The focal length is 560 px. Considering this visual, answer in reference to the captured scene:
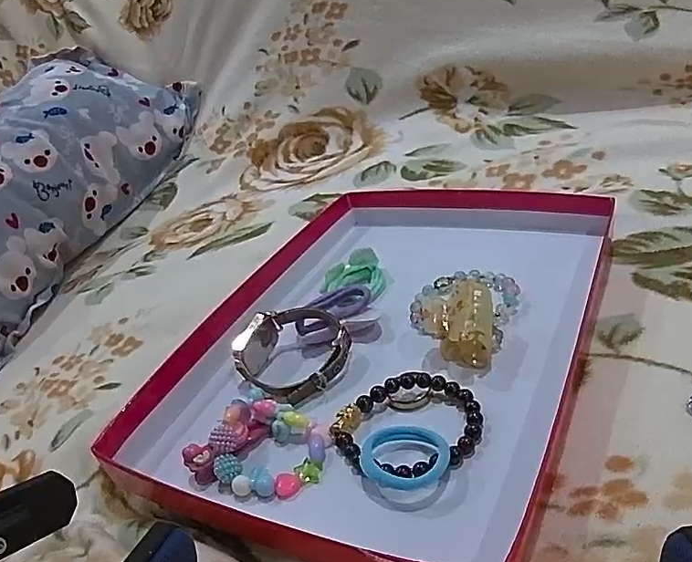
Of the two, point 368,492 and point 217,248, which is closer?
point 368,492

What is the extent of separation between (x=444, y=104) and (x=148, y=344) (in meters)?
0.41

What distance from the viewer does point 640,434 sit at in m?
0.21

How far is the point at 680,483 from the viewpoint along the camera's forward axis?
176mm

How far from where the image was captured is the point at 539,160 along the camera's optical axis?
0.49m

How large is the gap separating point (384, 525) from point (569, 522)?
7.3 centimetres

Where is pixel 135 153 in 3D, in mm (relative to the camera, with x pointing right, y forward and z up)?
(-300, 748, 186)

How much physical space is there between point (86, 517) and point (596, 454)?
28.7cm

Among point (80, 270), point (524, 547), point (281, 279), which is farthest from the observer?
point (80, 270)

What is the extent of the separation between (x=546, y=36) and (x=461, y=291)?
1.344 feet

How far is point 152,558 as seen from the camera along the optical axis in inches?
3.56

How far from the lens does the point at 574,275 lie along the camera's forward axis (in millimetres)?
326

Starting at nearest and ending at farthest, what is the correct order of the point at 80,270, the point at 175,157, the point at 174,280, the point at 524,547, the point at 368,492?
the point at 524,547
the point at 368,492
the point at 174,280
the point at 80,270
the point at 175,157

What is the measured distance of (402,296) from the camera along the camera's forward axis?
14.02 inches

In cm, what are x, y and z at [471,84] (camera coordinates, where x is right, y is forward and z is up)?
(13.4, 59.7, 22.5)

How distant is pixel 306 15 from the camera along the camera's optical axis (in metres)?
0.66

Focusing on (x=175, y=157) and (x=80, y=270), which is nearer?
(x=80, y=270)

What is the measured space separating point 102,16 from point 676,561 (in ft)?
3.42

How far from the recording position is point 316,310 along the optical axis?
0.33 meters

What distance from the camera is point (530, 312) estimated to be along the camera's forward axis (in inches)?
12.06

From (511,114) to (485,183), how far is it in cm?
14.3

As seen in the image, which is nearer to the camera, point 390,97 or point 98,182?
point 390,97

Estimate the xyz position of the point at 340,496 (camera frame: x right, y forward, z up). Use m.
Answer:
(-0.004, 0.229, -0.092)
